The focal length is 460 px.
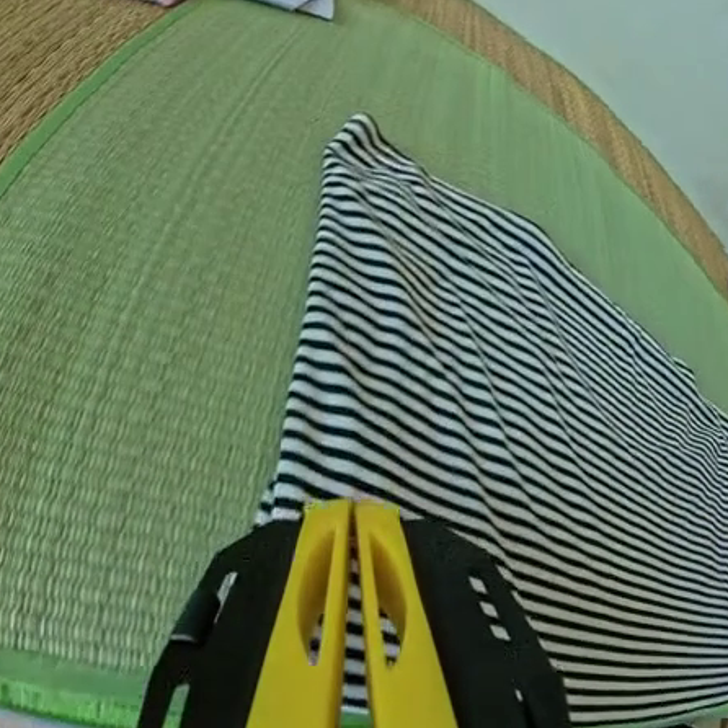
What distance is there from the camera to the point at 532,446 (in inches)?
15.51

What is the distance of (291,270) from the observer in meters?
0.360

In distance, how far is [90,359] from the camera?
0.257m

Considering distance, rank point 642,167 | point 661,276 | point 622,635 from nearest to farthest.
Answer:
point 622,635, point 661,276, point 642,167

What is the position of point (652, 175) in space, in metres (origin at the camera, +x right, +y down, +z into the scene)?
(0.723, -0.544, 1.063)

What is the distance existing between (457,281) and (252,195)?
0.195m

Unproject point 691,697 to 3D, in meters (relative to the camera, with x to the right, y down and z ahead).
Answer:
(0.439, 0.382, 0.391)

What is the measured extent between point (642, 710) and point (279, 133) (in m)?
0.696

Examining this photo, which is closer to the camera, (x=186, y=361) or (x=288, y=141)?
(x=186, y=361)

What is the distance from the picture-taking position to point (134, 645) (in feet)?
0.652

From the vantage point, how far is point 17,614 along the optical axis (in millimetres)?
175

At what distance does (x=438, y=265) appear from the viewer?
0.431 m

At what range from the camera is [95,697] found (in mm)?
175

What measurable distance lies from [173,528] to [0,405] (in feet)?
0.415

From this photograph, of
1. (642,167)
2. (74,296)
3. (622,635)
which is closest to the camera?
(74,296)

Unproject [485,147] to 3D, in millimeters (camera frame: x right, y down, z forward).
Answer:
(162, -306, 615)

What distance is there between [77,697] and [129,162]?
37.3 cm

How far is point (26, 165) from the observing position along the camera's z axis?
0.290 metres

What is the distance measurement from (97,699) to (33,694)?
37 mm

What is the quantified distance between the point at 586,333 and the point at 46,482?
0.547m

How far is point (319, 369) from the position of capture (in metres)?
0.311

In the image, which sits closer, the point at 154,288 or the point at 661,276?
the point at 154,288
